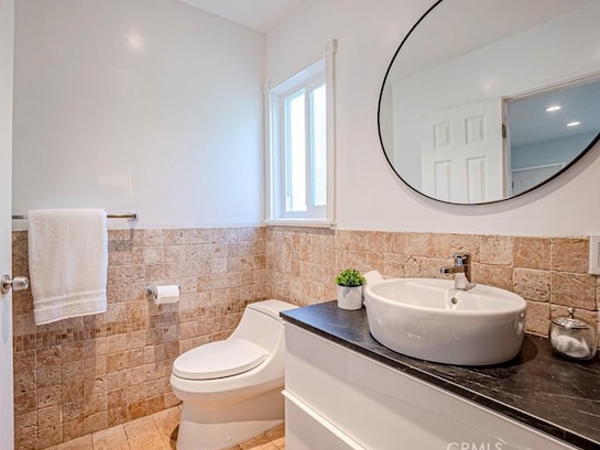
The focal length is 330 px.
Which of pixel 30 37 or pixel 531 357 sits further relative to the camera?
pixel 30 37

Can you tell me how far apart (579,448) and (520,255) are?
2.03ft

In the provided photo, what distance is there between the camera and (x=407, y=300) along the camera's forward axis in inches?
48.6

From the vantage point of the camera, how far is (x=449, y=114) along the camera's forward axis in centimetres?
129

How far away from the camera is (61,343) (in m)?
1.59

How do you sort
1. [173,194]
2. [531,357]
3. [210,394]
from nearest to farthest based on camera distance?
[531,357], [210,394], [173,194]

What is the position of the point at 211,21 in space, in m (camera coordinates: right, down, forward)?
(-0.56, -1.29, 2.06)

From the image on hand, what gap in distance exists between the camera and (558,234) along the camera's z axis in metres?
1.01

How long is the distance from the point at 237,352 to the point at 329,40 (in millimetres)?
1735

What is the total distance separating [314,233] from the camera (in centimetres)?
187

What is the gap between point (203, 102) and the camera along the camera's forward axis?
2018 millimetres

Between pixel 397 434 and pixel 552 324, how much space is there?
0.53m

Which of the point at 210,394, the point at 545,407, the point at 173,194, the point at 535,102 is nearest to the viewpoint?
the point at 545,407

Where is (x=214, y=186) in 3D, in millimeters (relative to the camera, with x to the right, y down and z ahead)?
(-547, -245, 2061)

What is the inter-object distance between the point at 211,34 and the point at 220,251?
1380 millimetres

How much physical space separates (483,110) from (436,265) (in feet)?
1.94

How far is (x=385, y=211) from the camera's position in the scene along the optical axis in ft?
4.92

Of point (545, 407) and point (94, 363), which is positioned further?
point (94, 363)

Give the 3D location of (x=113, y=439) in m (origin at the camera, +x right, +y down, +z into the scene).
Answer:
(-0.95, 1.09, 1.63)

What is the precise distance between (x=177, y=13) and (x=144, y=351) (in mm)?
1987

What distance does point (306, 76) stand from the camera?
2.02m

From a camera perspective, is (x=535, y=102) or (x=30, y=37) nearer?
(x=535, y=102)

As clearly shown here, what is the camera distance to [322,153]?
204 centimetres
